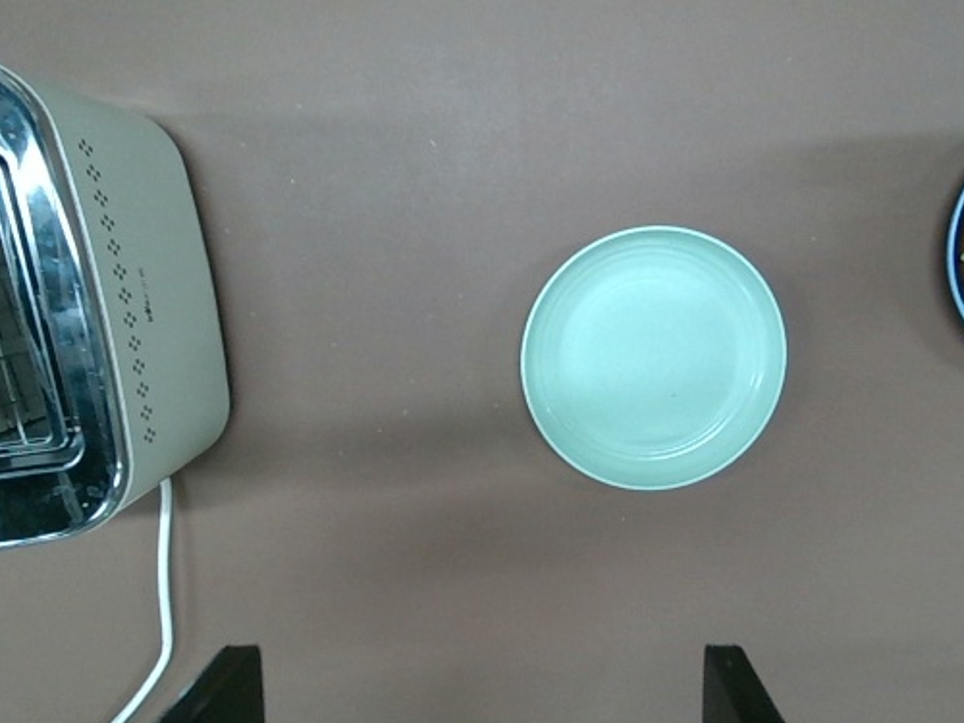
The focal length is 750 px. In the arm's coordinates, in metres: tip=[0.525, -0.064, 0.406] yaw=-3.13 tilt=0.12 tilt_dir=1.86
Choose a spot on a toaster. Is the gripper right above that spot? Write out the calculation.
Toaster: at (60, 284)
Going straight down, the gripper lands at: (500, 348)
Gap right in the picture ≈ -0.216 m
Gap up in the picture ≈ 0.068 m
Picture right, in the arm's axes = (cos(yaw), sin(yaw)) = (cos(-3.13), sin(-3.13)) = (-1.000, -0.012)
Picture up, in the arm's axes = (-sin(yaw), cos(yaw)) = (0.012, -1.000)
Move = gap right × picture right + gap up × picture up = -0.216 × (-1.000, -0.012) + 0.068 × (0.012, -1.000) = (0.217, -0.065) m
Target = tip + move = (0.525, -0.064) + (0.217, -0.065) = (0.742, -0.129) m
Distance to move = √(0.217² + (-0.065)²) = 0.227 m
Lined up (within 0.02 m)? 0.227 ≥ 0.02, so no
